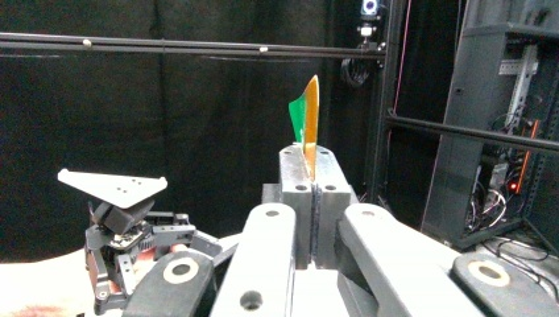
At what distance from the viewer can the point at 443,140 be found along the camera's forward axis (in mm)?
1307

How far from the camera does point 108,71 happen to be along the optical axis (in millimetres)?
964

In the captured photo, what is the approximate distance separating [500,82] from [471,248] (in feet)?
2.990

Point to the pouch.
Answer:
[307, 118]

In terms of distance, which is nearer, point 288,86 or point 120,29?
point 120,29

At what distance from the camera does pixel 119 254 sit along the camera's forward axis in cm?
28.2

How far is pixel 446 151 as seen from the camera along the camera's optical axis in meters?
1.345

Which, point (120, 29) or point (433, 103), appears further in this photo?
point (433, 103)

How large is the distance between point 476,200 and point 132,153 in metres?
1.726

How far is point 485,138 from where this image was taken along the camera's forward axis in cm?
101.3

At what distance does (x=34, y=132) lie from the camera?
921 mm

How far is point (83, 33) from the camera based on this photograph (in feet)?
3.013

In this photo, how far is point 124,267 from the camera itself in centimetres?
26.6

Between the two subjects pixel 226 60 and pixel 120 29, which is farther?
pixel 226 60

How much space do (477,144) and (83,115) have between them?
162.2cm

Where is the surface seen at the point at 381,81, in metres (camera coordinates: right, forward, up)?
(0.493, 1.373, 0.369)

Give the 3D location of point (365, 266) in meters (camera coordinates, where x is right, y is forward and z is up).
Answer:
(0.019, 0.061, -0.023)

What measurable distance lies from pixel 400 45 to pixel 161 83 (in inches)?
42.29
